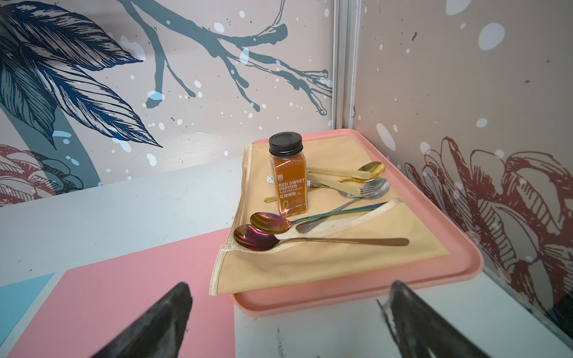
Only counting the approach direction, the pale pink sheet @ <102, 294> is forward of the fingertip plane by 8.5 cm.
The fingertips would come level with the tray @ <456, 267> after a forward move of 8.8 cm.
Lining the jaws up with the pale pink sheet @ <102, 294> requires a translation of 21.6 cm left and 12.5 cm down.
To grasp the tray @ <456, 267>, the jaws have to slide right.
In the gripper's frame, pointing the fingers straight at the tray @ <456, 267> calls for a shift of 17.1 cm right and 8.5 cm down.
